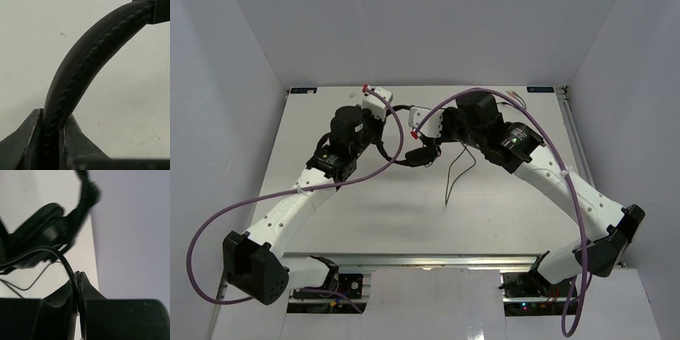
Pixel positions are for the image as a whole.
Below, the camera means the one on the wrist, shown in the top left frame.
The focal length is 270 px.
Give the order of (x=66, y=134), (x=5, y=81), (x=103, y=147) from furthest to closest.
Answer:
1. (x=5, y=81)
2. (x=103, y=147)
3. (x=66, y=134)

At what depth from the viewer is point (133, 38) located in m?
0.47

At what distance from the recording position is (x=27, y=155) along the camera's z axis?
8.3cm

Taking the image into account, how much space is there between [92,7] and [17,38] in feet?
0.49

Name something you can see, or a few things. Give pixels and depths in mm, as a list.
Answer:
- padded headband (89,50): 108 mm

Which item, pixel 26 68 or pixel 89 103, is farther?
pixel 26 68

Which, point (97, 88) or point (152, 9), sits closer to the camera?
point (152, 9)

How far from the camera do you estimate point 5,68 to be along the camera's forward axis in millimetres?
471

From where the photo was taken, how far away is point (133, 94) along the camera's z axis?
16.93 inches

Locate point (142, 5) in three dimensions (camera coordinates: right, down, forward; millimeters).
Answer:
(23, -32, 109)

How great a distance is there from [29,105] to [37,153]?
0.35m

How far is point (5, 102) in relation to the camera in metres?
0.45

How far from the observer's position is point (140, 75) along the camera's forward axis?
0.44 metres

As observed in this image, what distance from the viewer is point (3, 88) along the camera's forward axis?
456 millimetres

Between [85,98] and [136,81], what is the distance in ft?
0.28

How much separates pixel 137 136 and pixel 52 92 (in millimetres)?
313

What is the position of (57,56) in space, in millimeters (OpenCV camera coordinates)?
(-49, -50, 470)

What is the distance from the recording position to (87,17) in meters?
0.50
